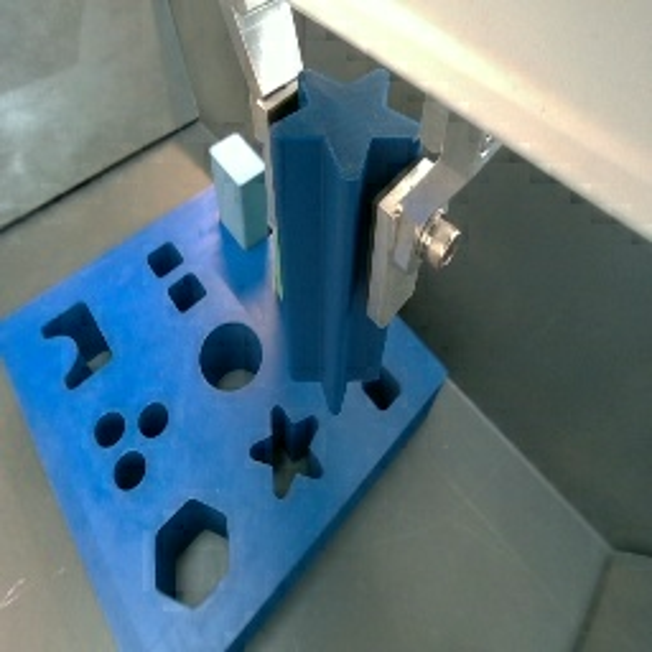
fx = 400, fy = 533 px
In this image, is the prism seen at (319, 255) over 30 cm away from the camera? No.
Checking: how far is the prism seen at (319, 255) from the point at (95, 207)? Roughly 35.7 cm.
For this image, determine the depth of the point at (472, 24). Roughly 6.9 cm.
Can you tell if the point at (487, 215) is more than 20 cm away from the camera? Yes.
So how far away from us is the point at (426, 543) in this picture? Roughly 27.7 cm.
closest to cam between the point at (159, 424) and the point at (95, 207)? The point at (159, 424).
